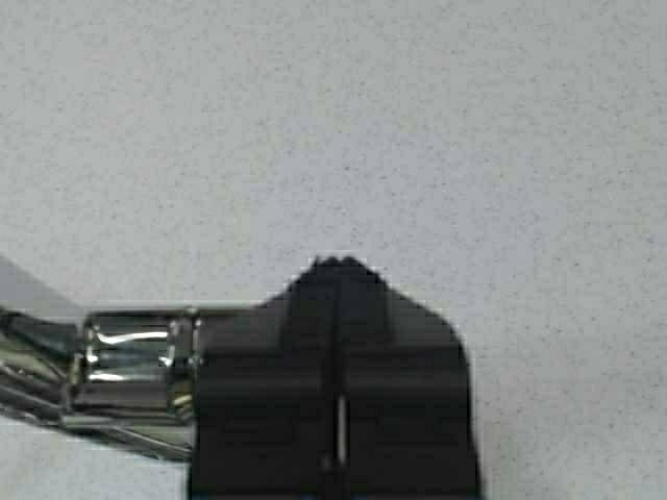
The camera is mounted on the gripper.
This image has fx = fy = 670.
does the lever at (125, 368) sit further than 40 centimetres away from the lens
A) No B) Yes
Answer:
A
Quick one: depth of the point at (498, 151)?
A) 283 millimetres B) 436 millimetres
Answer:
B
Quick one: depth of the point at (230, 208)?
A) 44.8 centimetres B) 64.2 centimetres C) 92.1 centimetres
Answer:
A
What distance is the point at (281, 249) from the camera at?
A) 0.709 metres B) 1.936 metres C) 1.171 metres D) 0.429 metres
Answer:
D
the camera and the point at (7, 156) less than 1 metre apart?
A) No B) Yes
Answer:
B
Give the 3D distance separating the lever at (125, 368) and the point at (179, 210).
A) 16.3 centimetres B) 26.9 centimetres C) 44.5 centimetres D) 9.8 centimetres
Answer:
B
